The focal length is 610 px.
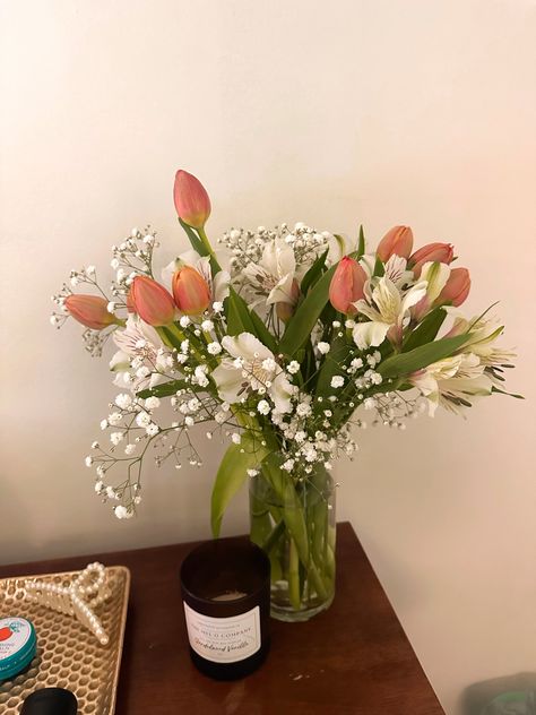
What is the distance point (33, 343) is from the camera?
81cm

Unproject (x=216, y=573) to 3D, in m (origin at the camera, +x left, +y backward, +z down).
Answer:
(0.06, -0.71, 0.25)

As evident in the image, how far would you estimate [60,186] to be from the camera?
2.49ft

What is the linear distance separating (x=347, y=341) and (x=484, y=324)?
0.42ft

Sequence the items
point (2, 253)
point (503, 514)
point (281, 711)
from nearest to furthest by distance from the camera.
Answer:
point (281, 711) < point (2, 253) < point (503, 514)

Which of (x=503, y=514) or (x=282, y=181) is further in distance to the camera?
(x=503, y=514)

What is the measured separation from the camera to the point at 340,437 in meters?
0.63

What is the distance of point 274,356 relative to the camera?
0.57 metres

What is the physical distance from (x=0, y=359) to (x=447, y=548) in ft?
2.55

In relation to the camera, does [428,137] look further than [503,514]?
No

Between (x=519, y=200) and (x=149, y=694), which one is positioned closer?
(x=149, y=694)

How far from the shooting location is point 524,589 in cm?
111

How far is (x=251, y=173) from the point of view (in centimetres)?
79

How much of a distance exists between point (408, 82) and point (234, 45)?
0.75ft

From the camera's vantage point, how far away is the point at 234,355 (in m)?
0.55

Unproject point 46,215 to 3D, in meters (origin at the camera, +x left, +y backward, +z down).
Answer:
(0.28, -0.77, -0.18)

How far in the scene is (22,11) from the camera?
0.70m

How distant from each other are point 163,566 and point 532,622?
0.73 m

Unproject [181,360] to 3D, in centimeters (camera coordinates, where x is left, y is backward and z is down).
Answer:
(8, -55, 0)

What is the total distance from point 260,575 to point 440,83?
66 cm

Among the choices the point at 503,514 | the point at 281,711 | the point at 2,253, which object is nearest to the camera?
the point at 281,711

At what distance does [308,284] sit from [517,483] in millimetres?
611

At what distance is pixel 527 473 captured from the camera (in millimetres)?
1013
